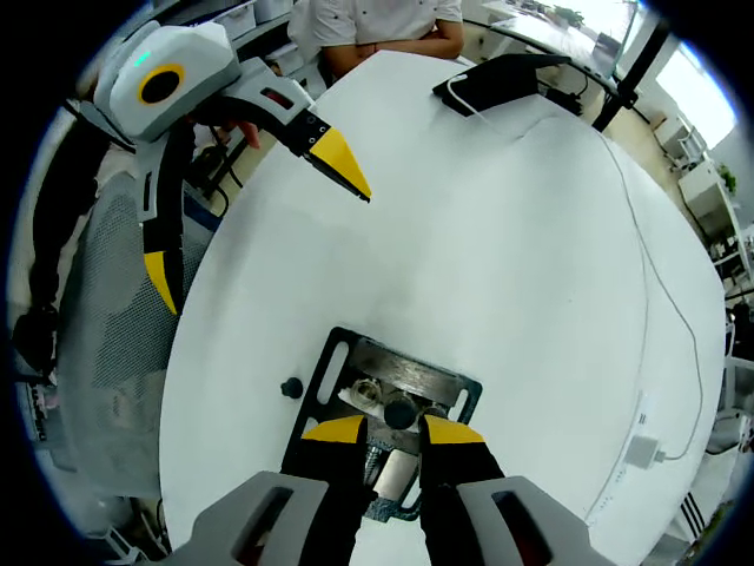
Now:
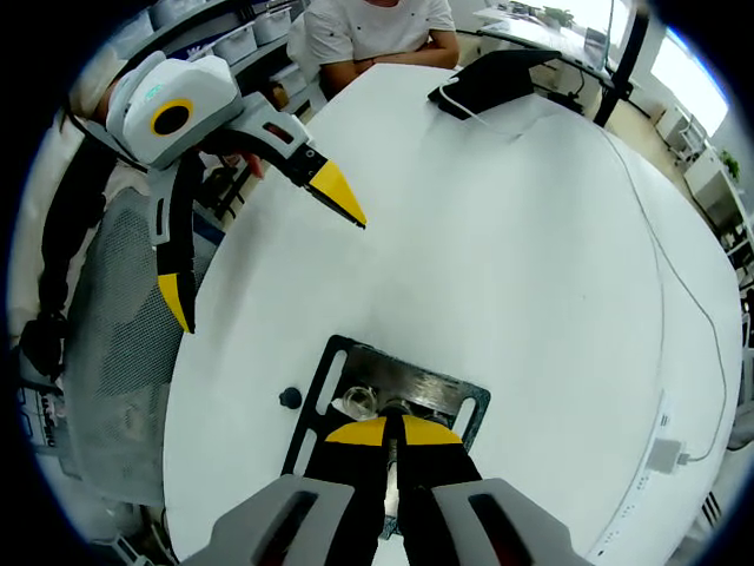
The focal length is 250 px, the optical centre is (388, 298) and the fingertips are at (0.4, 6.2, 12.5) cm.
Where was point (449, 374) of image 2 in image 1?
[446, 367]
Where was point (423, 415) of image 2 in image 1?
[424, 406]
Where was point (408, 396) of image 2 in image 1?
[409, 388]
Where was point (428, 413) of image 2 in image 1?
[428, 404]
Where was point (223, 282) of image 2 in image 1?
[218, 268]
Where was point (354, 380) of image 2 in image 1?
[357, 372]
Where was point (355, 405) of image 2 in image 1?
[360, 396]
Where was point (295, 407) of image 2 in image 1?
[296, 397]
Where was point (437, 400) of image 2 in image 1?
[436, 392]
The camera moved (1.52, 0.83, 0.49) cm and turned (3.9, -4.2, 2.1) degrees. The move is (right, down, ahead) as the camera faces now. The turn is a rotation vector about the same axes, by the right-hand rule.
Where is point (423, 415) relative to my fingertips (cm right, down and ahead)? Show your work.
Same point in image 1: (424, 406)
Lens distortion: small
Without the rotation = (424, 406) rotated by (-3.9, 4.2, -2.1) degrees = (449, 427)
Shift in x = 449 - 423 = 26 px
Pixels from centre = 449 - 388 = 61 px
Depth = (focal length * move right - pixels from centre * move ahead) / shift = (250 * 1.52 - 61 * 0.49) / 26 = (380 - 29.89) / 26 = 350.11 / 26 = 13.5 cm
Right of the camera: about 2.1 cm
Down from the camera: about 6.9 cm
Offset = (right, down, depth) - fingertips = (2.1, 6.9, 13.5) - (0.4, 6.2, 12.5) = (1.7, 0.7, 1.0) cm
Would closing now pinch that exact spot? maybe
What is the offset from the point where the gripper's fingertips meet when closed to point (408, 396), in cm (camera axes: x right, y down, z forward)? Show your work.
Same point in image 1: (409, 388)
Lens distortion: small
Without the rotation = (409, 388) rotated by (-3.9, 4.2, -2.1) degrees = (432, 407)
Shift in x = 432 - 408 = 24 px
Pixels from centre = 432 - 388 = 44 px
Depth = (focal length * move right - pixels from centre * move ahead) / shift = (250 * 1.52 - 44 * 0.49) / 24 = (380 - 21.56) / 24 = 358.44 / 24 = 14.9 cm
Right of the camera: about 1.3 cm
Down from the camera: about 6.2 cm
Offset = (right, down, depth) - fingertips = (1.3, 6.2, 14.9) - (0.4, 6.2, 12.5) = (0.9, 0.0, 2.4) cm
Would closing now pinch that exact spot? no
